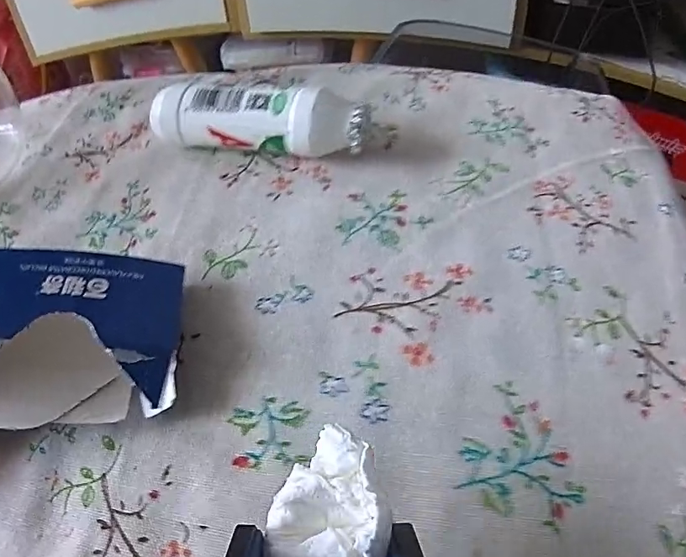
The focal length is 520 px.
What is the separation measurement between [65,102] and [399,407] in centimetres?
33.1

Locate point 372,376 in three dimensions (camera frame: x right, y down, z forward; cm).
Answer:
(1.1, 3.6, 18.7)

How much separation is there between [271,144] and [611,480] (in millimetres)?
217

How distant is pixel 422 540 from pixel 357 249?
0.413ft

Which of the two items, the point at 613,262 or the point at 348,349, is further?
the point at 613,262

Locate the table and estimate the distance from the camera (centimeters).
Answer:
(533, 289), 21.2 centimeters

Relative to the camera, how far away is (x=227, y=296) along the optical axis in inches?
8.45

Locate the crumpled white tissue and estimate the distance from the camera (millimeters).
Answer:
(329, 533), 112 millimeters

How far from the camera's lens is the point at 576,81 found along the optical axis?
68.8 centimetres

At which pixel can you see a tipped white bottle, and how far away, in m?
(260, 117), 0.252 m

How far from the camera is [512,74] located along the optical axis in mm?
754

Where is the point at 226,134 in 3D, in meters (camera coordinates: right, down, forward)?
(-0.059, -0.078, 0.261)

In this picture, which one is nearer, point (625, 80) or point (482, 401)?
point (482, 401)

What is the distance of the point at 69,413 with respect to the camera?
0.545ft

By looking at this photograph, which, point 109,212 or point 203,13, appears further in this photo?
point 203,13

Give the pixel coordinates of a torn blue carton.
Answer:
(45, 356)

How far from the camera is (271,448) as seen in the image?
0.557 ft

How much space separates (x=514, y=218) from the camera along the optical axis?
24.1 centimetres

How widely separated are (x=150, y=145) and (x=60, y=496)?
209 mm

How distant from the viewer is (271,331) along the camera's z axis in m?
0.202

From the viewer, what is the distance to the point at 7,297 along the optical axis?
0.562ft
